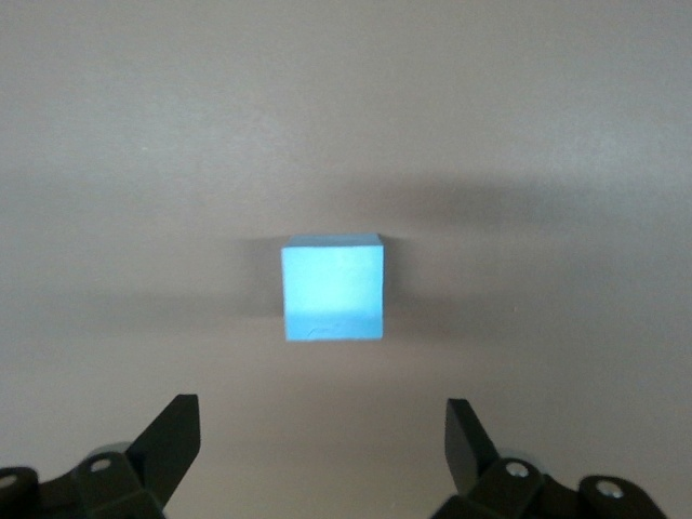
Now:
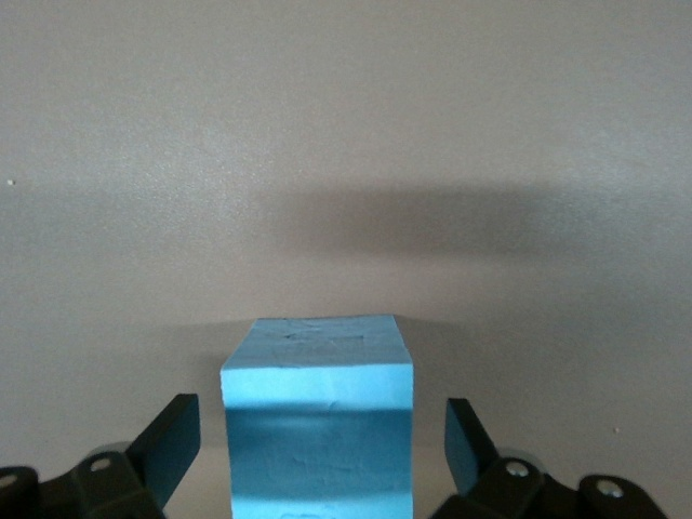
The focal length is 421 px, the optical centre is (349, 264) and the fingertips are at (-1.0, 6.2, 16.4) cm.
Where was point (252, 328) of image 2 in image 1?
[292, 237]
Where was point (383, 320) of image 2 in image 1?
[370, 235]
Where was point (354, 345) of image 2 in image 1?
[353, 241]
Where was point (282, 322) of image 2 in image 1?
[310, 236]
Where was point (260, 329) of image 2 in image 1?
[297, 237]
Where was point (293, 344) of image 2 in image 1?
[318, 241]
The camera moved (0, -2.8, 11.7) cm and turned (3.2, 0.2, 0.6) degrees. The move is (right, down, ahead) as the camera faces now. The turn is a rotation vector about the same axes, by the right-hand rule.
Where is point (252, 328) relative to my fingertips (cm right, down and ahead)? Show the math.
In image 1: (292, 237)
Lens distortion: small
Without the rotation = (292, 237) rotated by (-3.2, -0.2, -0.6) degrees = (290, 261)
Parallax in y = 261 - 328 = -67 px
Pixels from centre = 261 - 264 = -3 px
Depth = (focal length * move down - pixels from centre * move ahead) / parallax = (421 * (-2.8) - (-3) * 11.7) / (-67) = (-1178.8 - (-35.1)) / (-67) = -1143.7 / (-67) = 17.1 cm
Right of the camera = (x - centre x) * depth / focal length = (252 - 349) * 17.1 / 421 = -3.9 cm
Down from the camera = (y - centre y) * depth / focal length = (328 - 264) * 17.1 / 421 = 2.6 cm
From the fingertips = (right, down, depth) - fingertips = (-3.9, 2.6, 17.1) - (-1.0, 6.2, 16.4) = (-2.9, -3.6, 0.7) cm
Would closing now pinch that exact spot? no
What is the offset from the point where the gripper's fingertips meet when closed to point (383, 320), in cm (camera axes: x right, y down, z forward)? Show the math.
In image 1: (370, 235)
Lens distortion: small
Without the rotation = (370, 235) rotated by (-3.2, -0.2, -0.6) degrees = (368, 258)
Parallax in y = 258 - 320 = -62 px
Pixels from centre = 258 - 264 = -6 px
Depth = (focal length * move down - pixels from centre * move ahead) / parallax = (421 * (-2.8) - (-6) * 11.7) / (-62) = (-1178.8 - (-70.2)) / (-62) = -1108.6 / (-62) = 17.9 cm
Right of the camera = (x - centre x) * depth / focal length = (383 - 349) * 17.9 / 421 = 1.4 cm
Down from the camera = (y - centre y) * depth / focal length = (320 - 264) * 17.9 / 421 = 2.4 cm
From the fingertips = (right, down, depth) - fingertips = (1.4, 2.4, 17.9) - (-1.0, 6.2, 16.4) = (2.4, -3.8, 1.5) cm
Would closing now pinch that exact spot? no
